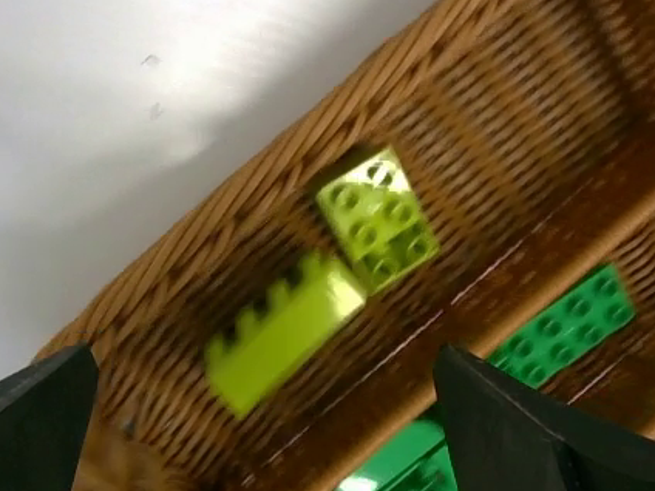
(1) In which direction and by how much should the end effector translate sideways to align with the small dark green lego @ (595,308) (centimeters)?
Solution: 14.6 centimeters to the right
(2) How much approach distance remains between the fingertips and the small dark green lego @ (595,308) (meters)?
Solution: 0.084 meters
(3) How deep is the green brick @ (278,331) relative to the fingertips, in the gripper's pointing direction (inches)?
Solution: 1.8 inches
